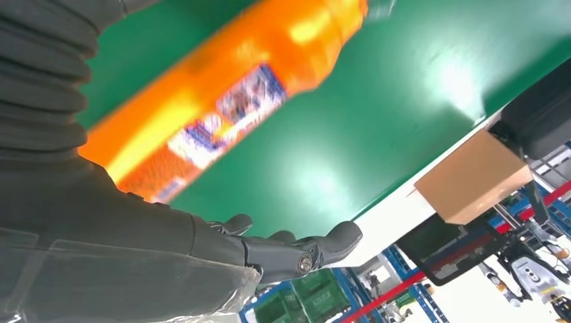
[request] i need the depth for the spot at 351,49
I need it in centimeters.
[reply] 31.8 centimetres
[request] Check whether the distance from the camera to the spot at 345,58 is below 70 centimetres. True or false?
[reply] true
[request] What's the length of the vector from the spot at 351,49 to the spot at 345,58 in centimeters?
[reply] 1.1 centimetres
